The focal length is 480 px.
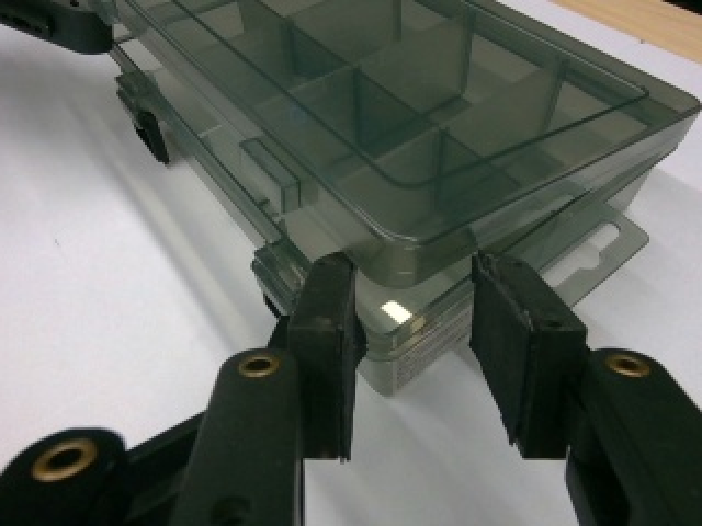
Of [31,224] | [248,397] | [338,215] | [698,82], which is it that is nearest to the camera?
[248,397]

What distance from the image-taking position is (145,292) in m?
0.176

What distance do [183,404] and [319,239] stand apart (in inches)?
3.04

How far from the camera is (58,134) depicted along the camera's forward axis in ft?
0.771

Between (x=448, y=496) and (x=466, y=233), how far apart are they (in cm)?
7.8

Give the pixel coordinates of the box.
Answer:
(395, 121)

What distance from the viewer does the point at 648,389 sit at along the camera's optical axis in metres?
0.061

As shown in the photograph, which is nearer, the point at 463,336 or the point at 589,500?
the point at 589,500

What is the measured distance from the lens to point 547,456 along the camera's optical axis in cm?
7.6

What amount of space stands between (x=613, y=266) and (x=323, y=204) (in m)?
0.085

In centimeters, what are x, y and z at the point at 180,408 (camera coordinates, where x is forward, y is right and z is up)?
(14.8, -5.2, -4.5)

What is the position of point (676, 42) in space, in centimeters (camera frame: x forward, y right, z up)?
(29.2, 20.8, 14.1)

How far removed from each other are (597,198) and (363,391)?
0.092 metres

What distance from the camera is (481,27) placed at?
200mm

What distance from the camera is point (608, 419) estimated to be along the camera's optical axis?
0.060 metres

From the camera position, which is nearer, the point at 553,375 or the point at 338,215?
the point at 553,375

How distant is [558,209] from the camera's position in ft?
0.417

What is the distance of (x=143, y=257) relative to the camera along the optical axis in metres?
0.185
